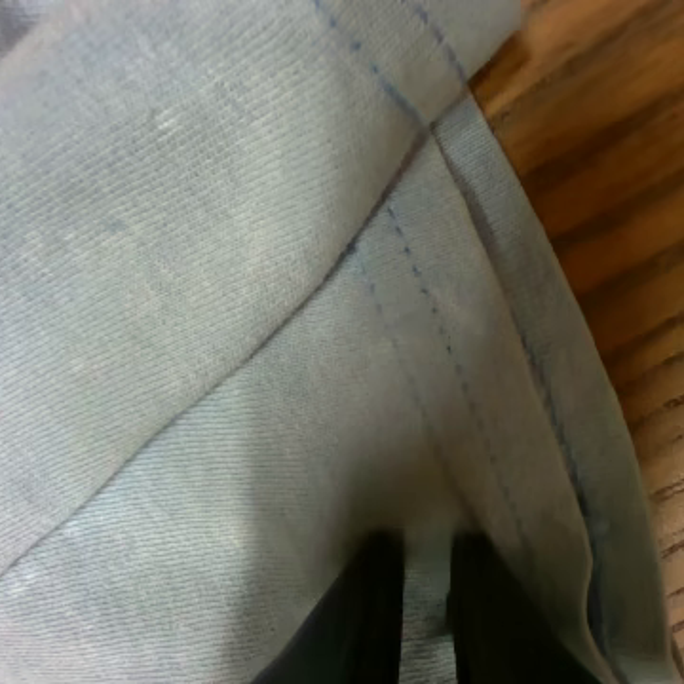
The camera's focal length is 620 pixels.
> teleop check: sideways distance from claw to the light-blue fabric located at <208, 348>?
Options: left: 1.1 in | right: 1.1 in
left: 1.1 in
